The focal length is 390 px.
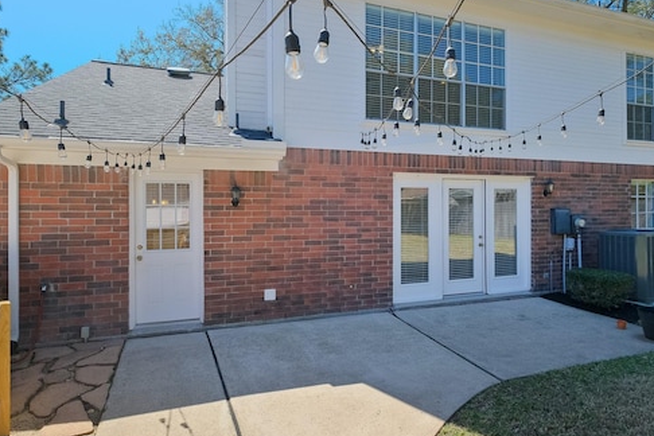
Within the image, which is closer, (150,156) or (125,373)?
(125,373)

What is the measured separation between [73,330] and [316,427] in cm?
375

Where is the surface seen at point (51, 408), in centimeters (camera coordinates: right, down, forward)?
(-239, 165, 357)

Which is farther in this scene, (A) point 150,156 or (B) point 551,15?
(B) point 551,15

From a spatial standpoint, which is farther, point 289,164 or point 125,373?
point 289,164

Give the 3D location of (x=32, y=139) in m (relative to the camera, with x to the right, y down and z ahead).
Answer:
(-3.42, -0.93, 4.68)

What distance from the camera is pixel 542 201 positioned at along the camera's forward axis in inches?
296

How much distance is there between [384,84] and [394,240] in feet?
8.73

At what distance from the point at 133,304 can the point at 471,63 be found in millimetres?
6875

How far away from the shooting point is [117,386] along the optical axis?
155 inches

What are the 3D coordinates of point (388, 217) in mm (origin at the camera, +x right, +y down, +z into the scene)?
(1044, -22, 6491)

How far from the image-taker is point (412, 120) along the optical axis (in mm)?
6685

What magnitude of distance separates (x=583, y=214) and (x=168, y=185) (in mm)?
7954

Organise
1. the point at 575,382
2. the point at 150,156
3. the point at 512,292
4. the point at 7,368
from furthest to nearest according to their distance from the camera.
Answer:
1. the point at 512,292
2. the point at 150,156
3. the point at 575,382
4. the point at 7,368

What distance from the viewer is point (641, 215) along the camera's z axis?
8584 mm

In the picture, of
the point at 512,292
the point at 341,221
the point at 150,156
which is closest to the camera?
the point at 150,156

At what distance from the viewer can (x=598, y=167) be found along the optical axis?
313 inches

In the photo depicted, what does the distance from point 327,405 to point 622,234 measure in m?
6.65

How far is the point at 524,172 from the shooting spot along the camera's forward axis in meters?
7.31

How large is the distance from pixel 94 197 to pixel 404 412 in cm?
459

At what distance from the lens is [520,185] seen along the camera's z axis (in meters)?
7.46

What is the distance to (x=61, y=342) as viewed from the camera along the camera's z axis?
514 centimetres

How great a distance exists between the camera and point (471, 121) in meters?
7.05
